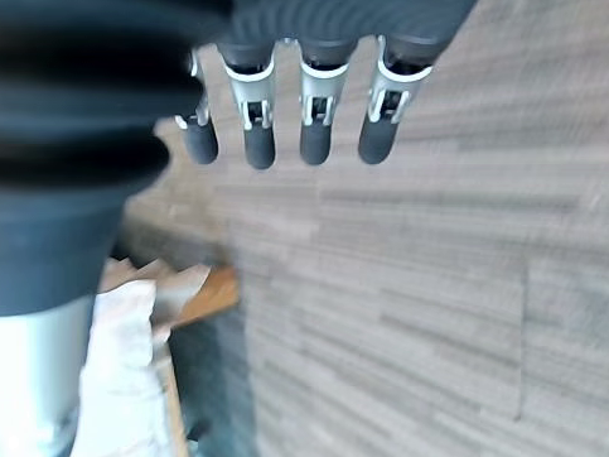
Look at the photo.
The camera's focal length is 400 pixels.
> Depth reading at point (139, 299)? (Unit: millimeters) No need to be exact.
943 millimeters
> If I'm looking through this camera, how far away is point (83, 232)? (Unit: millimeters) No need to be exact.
89 millimeters
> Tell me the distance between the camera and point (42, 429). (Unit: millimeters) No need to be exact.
151 millimeters
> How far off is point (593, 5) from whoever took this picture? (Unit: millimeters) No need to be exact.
479 millimeters
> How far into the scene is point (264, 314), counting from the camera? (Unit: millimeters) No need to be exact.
1100 millimeters
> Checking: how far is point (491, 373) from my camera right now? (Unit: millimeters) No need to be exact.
676 millimeters
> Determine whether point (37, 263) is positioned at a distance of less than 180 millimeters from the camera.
yes
